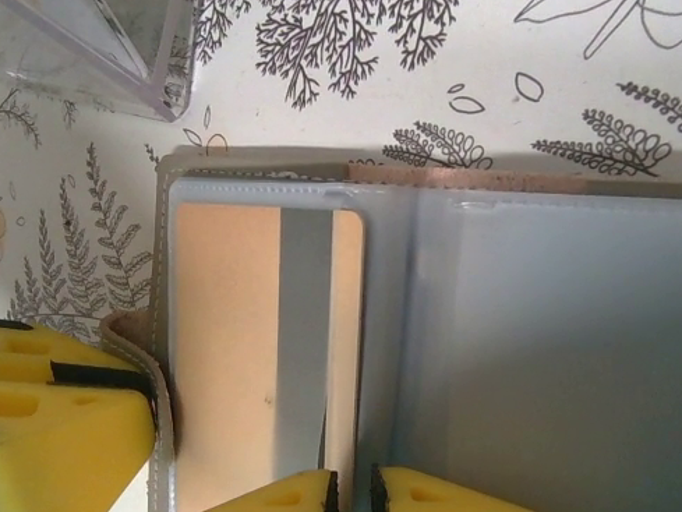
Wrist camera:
Which is the closer of the two, point 611,343 or point 182,48?
point 611,343
What's the range from the camera to point 187,233?
12.0 cm
How far off is point 643,493 from whoever took this picture?
6.9 cm
What is the distance between the camera and the plastic sleeve at 568,356?
7.4 cm
